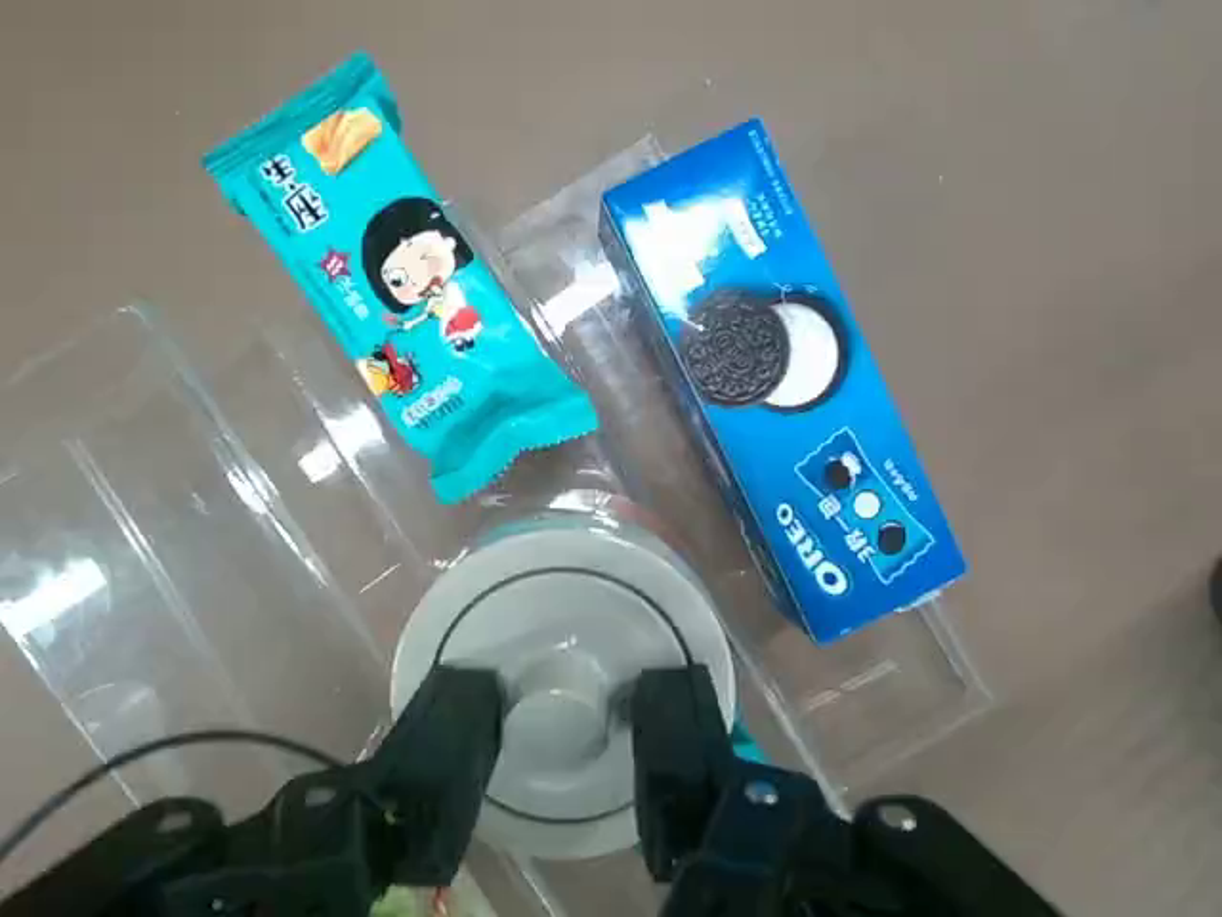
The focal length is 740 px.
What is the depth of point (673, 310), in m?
0.25
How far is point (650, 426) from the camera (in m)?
0.34
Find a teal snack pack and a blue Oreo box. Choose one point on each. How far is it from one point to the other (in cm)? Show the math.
Teal snack pack: pixel (325, 176), depth ≈ 20.4 cm
Blue Oreo box: pixel (745, 316), depth ≈ 25.1 cm
Gap across the image ≈ 12.8 cm
Depth gap = 25.1 − 20.4 = 4.7 cm
Straight-line distance = √(gap across the image² + depth gap²) = √(12.8² + 4.7²) = 13.6 cm
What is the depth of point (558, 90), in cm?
32.4
